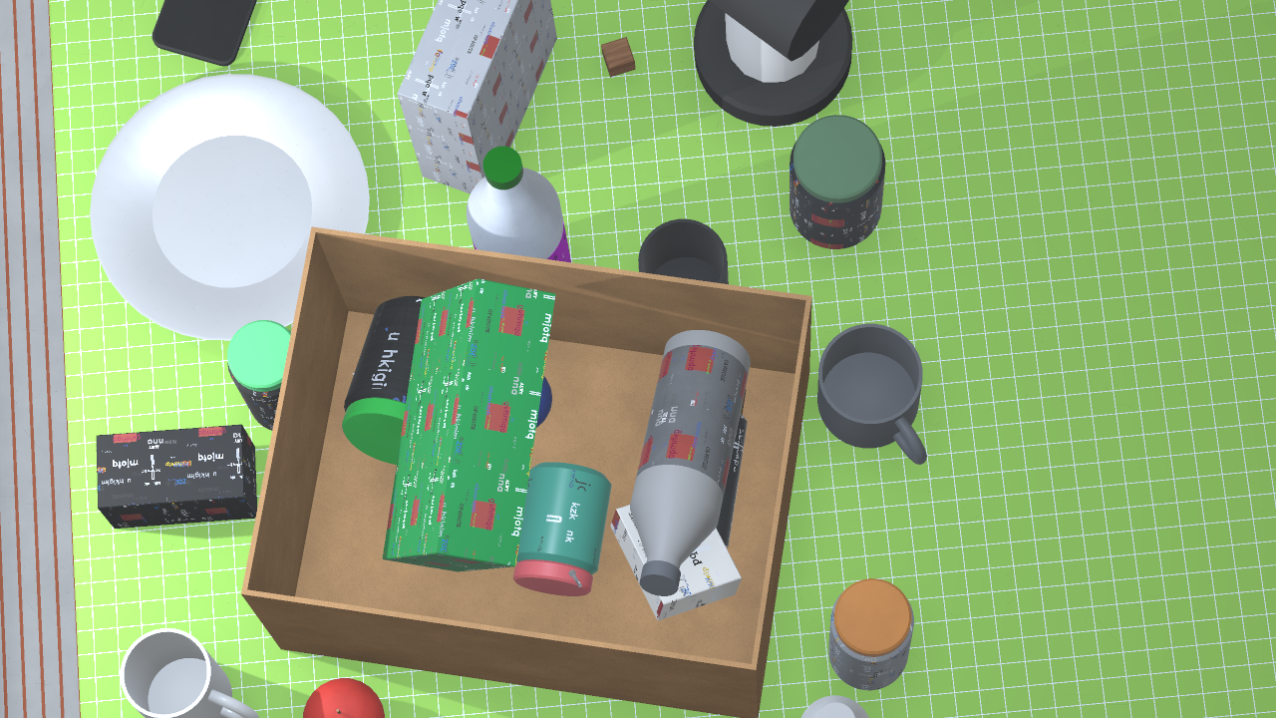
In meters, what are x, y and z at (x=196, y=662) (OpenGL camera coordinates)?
(-0.366, -0.252, -2.861)

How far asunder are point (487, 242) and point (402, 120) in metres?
0.28

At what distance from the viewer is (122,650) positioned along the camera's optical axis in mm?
2870

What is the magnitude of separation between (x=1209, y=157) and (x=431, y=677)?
2.614 feet

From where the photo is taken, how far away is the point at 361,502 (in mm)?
2894

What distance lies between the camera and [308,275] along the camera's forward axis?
272.8cm

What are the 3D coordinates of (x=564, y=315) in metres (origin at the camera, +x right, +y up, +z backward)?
(-0.060, 0.036, -2.849)

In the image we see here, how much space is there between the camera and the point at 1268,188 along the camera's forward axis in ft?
9.65

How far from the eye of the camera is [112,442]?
2842mm

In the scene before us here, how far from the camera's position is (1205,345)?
2905 mm

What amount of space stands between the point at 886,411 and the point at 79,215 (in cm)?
71.5

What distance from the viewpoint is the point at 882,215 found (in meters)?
2.95

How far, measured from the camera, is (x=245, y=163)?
2.98m

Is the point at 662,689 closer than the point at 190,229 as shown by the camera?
Yes

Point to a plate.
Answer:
[222,201]

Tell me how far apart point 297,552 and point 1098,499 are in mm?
666
